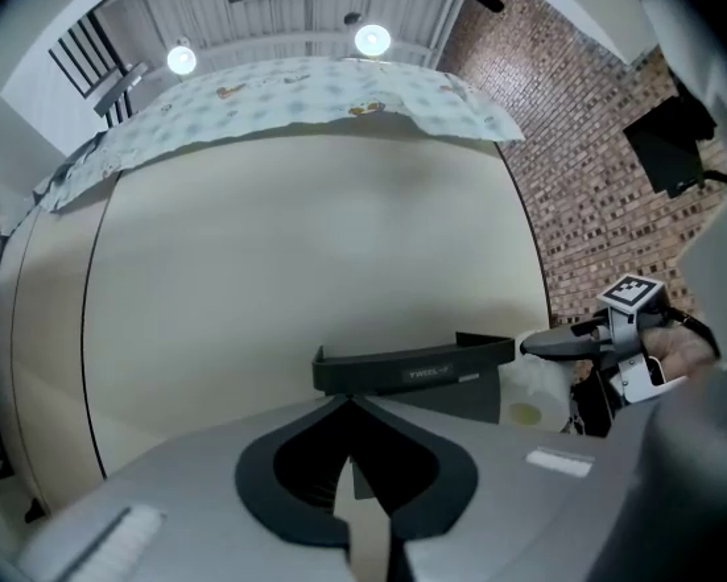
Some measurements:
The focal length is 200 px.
- depth to point column 508, row 173: 348 millimeters
- shallower of point column 372, row 214 and point column 318, row 335: Point column 318, row 335
- further back: point column 414, row 235 or point column 217, row 350: Point column 414, row 235
- point column 290, row 346 camera range: 221 millimeters
- estimated depth of point column 239, row 313: 220 millimeters
